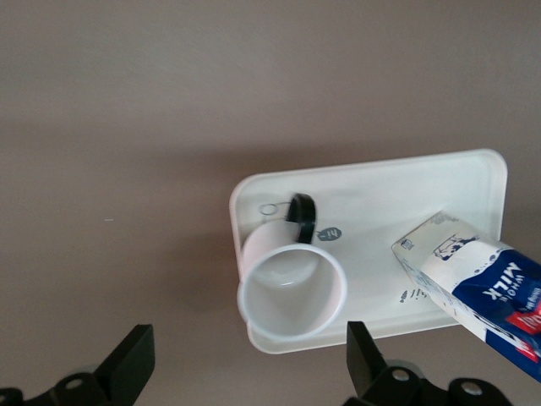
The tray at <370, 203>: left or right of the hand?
right
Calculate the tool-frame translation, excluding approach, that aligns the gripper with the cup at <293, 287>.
right by 3.4 cm, down by 5.0 cm
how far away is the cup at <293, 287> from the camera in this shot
38.0 cm
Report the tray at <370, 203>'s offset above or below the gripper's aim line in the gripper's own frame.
up by 4.8 cm
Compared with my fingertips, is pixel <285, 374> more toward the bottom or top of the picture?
bottom
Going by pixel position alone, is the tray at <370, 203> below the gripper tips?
no
